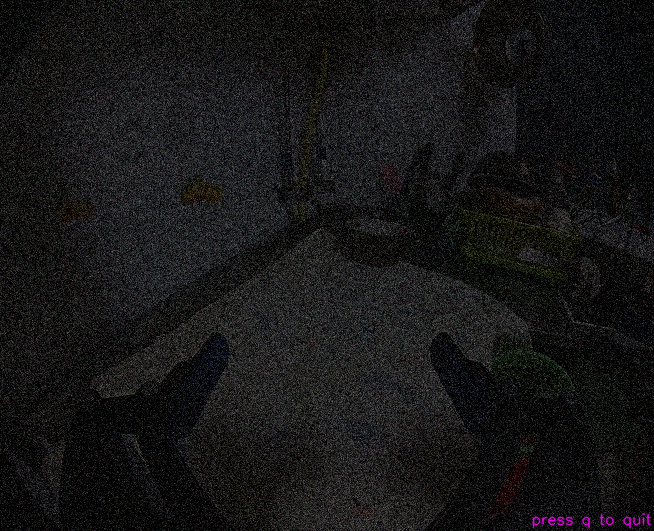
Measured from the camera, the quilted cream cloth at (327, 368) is 15.2 in away.
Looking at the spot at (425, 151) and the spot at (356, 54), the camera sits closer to the spot at (356, 54).
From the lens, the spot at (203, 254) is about 17.3 in away.
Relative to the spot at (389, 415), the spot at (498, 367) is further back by 5.5 in.
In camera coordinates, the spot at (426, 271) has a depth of 25.4 in.
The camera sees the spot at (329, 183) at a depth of 26.8 in.
